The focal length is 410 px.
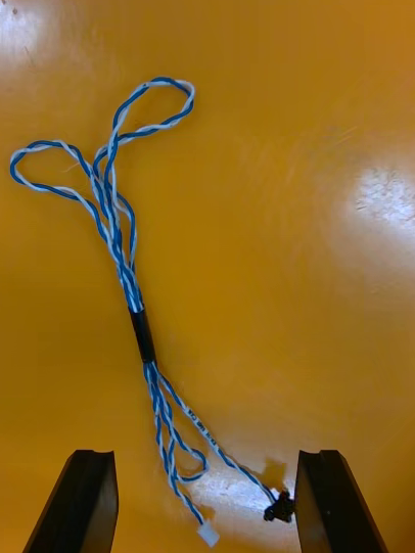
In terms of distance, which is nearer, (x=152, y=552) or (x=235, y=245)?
(x=235, y=245)

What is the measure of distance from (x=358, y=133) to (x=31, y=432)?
0.502 ft

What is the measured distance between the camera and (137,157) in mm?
122

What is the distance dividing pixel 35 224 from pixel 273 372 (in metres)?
0.096

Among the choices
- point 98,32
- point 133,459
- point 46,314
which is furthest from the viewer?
point 133,459

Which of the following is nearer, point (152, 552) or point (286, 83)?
point (286, 83)

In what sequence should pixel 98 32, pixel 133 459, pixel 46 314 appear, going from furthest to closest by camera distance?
pixel 133 459, pixel 46 314, pixel 98 32

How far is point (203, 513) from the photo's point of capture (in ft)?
0.541

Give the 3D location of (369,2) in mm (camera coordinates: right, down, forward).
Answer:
(48, -81, 115)

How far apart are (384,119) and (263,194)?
0.148 ft

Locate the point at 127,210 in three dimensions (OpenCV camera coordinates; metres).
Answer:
(-0.025, -0.021, 0.126)

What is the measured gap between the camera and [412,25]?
118 mm

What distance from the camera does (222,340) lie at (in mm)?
143

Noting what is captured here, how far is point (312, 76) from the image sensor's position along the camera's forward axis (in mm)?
120

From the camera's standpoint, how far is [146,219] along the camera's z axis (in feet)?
0.418

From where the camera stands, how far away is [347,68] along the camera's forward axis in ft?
0.394

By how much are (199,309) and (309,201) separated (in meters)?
0.051

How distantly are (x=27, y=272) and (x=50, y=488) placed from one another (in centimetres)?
8.6

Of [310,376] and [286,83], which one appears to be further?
[310,376]

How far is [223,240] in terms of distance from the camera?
0.132m

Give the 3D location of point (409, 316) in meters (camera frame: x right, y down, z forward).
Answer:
(0.074, 0.015, 0.147)

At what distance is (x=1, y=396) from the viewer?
142 mm

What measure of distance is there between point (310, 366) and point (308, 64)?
4.01 inches
